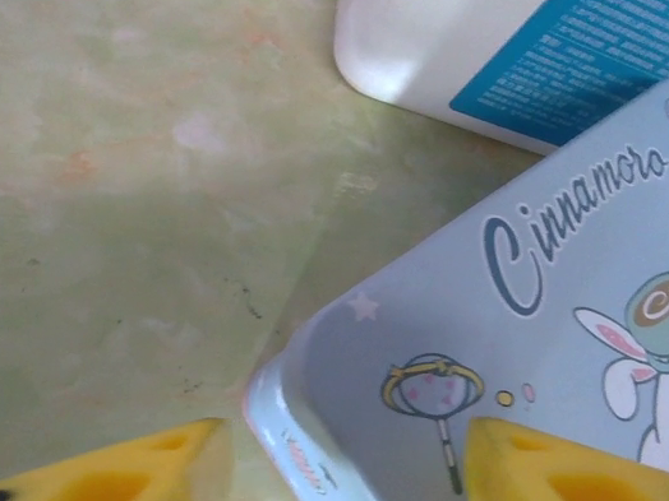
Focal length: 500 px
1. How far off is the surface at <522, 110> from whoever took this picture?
Somewhere near 8.0 inches.
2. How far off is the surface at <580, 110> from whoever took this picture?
Somewhere near 7.8 inches.
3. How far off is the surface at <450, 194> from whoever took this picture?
Somewhere near 8.5 inches.
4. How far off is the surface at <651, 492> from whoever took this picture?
Somewhere near 2.5 inches.
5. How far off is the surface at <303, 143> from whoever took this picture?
Somewhere near 7.8 inches.
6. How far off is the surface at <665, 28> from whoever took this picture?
Somewhere near 6.2 inches.
